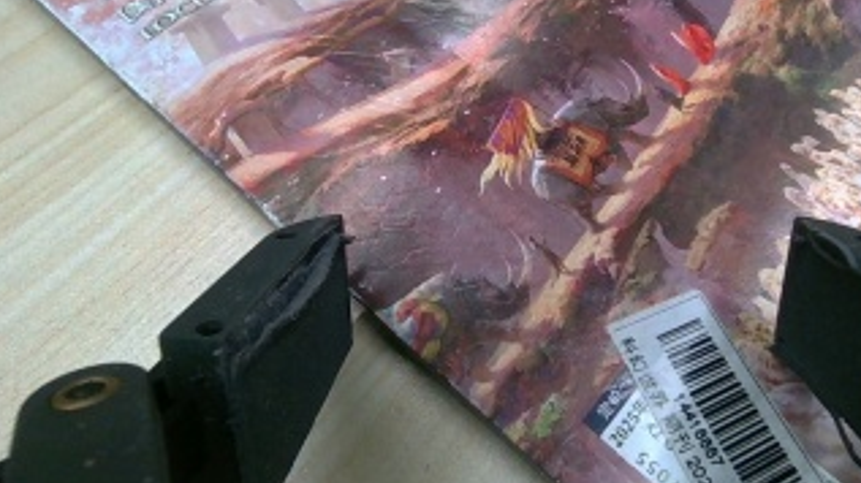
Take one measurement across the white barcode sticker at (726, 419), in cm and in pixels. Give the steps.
Physical size ≈ 1.8 cm
Edges: (675, 449), (764, 397)
Apparent size = √((764 − 675)² + (449 − 397)²) = 103 px
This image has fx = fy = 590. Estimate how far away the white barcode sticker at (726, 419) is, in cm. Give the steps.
Depth = focal length × physical size ÷ apparent size = 590 × 1.8 ÷ 103 = 10.3 cm
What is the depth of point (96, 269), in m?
0.106
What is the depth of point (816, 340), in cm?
8.3
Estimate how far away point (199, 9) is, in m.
0.132
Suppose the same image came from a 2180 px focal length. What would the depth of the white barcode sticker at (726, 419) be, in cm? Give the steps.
Depth = focal length × physical size ÷ apparent size = 2180 × 1.8 ÷ 103 = 38.1 cm
